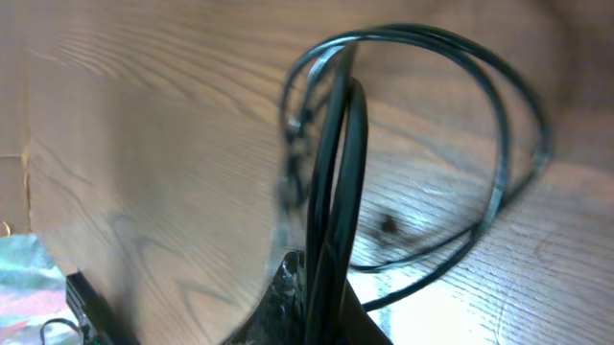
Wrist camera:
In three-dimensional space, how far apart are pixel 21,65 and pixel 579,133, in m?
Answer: 1.003 m
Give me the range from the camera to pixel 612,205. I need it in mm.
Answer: 136 mm
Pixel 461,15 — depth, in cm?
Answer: 16.6 cm
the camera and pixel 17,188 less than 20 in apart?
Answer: no
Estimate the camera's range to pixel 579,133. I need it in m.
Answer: 0.141 m
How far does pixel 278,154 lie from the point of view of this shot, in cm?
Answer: 25.5 cm
